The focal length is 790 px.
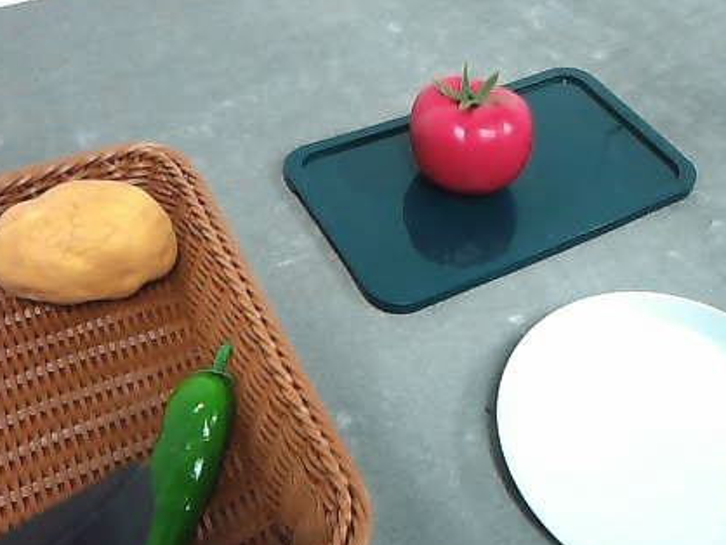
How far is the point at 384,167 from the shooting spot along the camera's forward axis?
566mm

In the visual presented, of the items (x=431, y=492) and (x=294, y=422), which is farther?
(x=431, y=492)

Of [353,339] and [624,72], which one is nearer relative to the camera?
[353,339]

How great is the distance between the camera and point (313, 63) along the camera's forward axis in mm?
655

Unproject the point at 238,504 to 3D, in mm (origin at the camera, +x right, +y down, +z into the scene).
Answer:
(-60, 112, 388)

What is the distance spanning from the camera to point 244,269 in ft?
1.376

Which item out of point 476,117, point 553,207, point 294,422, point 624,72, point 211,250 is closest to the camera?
point 294,422

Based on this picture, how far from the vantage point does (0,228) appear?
43.0 centimetres

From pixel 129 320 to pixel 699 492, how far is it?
326 mm

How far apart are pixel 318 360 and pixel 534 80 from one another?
1.042ft

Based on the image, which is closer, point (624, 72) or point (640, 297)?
point (640, 297)

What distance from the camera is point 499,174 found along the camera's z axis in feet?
1.696

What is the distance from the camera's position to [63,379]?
43.7 cm

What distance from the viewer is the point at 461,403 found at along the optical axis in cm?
43.8

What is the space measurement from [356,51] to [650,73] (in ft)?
0.817

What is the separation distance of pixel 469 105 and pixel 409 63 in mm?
167

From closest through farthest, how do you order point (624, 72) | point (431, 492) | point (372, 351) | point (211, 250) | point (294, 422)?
point (294, 422) < point (431, 492) < point (211, 250) < point (372, 351) < point (624, 72)

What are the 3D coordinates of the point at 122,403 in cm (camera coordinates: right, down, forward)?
(-12.4, 6.9, 42.6)

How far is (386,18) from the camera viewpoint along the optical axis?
0.703 metres

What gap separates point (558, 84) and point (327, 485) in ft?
1.377

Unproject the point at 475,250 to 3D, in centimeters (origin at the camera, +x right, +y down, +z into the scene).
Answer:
(7.3, -1.4, 50.9)

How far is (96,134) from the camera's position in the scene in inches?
23.29

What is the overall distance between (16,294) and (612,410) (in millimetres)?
328
